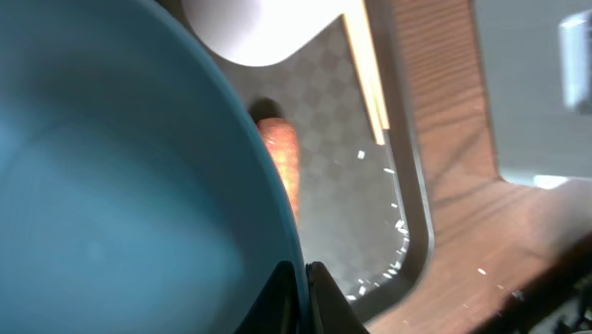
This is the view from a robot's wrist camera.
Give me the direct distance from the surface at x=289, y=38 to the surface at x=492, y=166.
around 0.226 meters
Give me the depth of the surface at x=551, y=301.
around 0.324 meters
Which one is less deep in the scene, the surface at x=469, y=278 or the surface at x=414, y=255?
the surface at x=414, y=255
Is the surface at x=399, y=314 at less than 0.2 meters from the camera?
no
